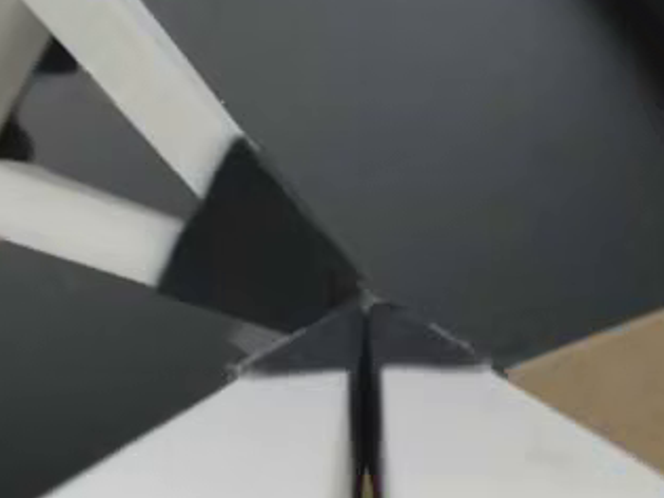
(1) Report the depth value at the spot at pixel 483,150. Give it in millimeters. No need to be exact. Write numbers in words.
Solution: Four hundred eleven millimetres.
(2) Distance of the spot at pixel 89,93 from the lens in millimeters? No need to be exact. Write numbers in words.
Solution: Four hundred three millimetres.
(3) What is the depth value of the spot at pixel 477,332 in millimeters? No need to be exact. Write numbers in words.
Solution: Three hundred seventy-two millimetres.
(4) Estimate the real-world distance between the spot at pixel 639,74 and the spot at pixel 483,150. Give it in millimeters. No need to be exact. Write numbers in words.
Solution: Fifty-nine millimetres.
